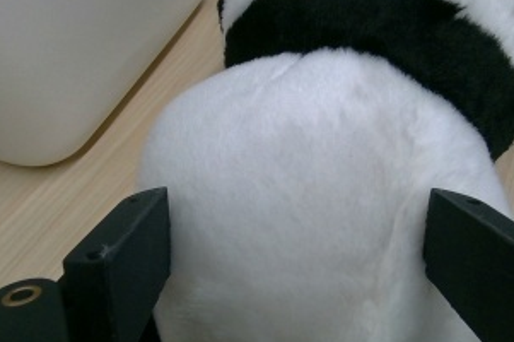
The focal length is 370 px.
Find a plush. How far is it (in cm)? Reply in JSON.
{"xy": [366, 106], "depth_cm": 9.5}
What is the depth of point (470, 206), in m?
0.082
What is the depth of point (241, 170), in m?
0.093
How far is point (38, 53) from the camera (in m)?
0.184
